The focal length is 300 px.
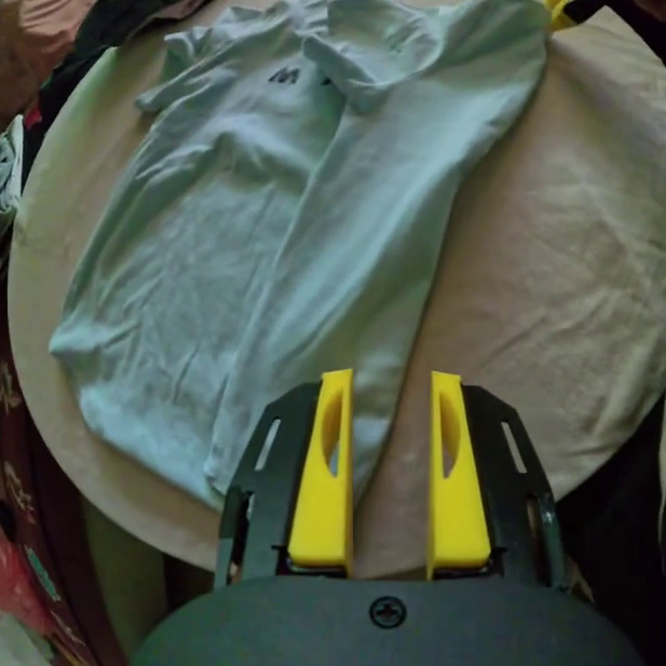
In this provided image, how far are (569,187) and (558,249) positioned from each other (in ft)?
0.164

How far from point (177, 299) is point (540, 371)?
0.241m

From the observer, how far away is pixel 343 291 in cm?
16.7

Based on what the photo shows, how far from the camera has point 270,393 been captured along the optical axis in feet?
0.591

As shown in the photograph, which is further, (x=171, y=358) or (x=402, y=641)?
(x=171, y=358)

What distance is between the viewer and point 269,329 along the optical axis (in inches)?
7.11

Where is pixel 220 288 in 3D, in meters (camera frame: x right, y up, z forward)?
(-0.074, 0.030, 0.197)

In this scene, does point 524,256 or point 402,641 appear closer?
point 402,641

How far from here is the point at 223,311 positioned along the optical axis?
19.5cm

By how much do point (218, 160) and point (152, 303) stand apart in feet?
0.379

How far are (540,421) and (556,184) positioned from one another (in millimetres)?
155

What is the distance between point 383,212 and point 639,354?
18.4 centimetres

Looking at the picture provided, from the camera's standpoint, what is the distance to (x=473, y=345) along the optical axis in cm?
15.9

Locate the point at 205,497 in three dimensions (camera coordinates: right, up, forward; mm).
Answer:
(-92, -107, 182)

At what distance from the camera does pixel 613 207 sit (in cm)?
14.0

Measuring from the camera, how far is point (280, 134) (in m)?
0.198

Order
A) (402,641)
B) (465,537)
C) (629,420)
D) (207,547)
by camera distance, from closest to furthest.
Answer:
(402,641) → (465,537) → (629,420) → (207,547)

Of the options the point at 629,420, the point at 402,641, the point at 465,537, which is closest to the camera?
the point at 402,641

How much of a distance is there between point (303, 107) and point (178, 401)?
228mm

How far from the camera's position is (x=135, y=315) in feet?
0.712

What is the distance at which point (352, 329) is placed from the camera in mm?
168

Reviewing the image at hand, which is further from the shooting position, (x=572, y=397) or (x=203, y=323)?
(x=203, y=323)

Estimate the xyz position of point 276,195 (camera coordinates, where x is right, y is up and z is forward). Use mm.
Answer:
(-39, 91, 194)
